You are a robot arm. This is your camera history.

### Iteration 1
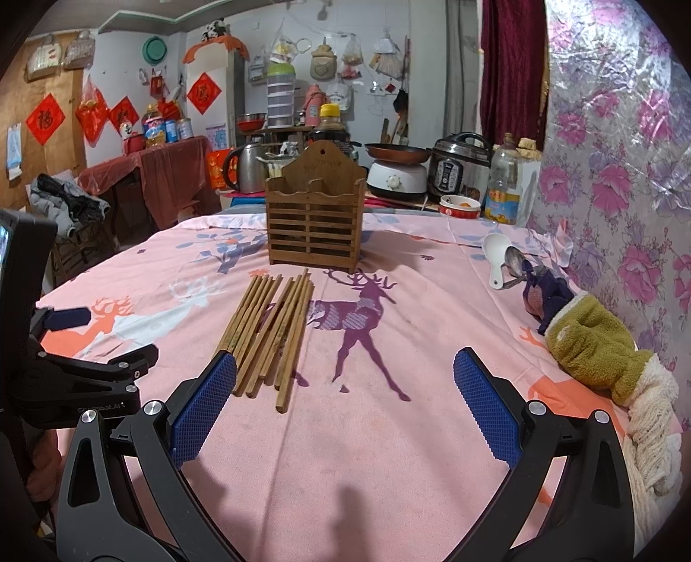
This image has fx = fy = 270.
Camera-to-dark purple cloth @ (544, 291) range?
about 261 millimeters
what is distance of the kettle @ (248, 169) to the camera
about 1014 millimeters
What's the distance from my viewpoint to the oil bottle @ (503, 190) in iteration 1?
about 646 millimeters
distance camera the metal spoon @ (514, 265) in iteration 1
about 412 millimeters

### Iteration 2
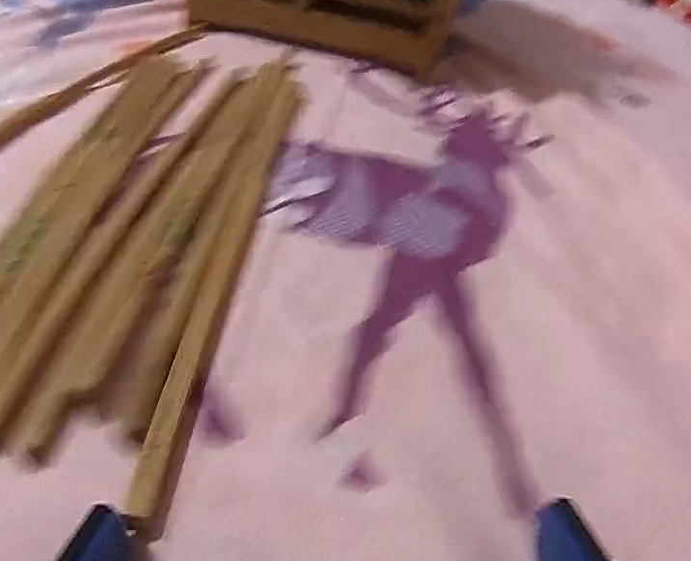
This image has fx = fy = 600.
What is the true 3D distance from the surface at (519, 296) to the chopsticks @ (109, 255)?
about 126 millimeters
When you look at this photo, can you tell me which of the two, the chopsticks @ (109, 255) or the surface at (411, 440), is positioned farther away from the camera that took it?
the chopsticks @ (109, 255)
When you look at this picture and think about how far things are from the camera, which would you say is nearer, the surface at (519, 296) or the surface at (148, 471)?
the surface at (148, 471)
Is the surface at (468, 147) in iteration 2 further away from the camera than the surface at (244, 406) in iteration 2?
yes

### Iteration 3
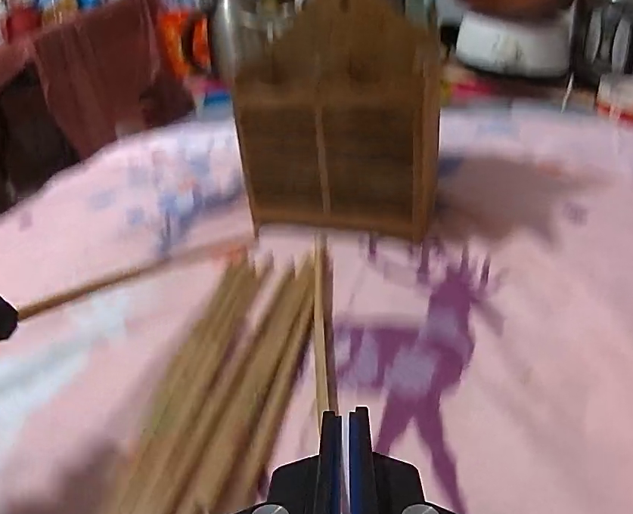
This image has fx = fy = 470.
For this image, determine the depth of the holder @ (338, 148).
about 325 millimeters
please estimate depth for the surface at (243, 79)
about 328 millimeters

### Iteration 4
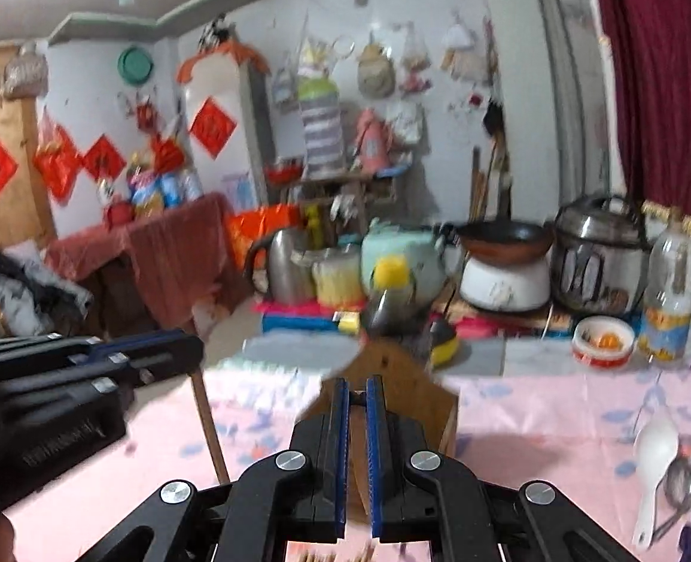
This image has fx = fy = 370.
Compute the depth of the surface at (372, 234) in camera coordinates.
about 954 millimeters
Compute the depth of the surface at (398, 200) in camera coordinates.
about 2181 millimeters
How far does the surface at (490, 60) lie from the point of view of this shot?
about 1825 millimeters
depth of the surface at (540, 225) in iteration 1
about 586 millimeters
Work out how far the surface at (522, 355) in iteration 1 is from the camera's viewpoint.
about 201 millimeters
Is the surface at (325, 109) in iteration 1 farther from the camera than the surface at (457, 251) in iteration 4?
no
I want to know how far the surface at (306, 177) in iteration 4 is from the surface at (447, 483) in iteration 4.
about 2216 millimeters
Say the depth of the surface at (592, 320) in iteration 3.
about 231 millimeters
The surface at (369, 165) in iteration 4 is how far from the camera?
about 2033 millimeters
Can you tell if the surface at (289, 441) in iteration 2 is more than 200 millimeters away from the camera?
no
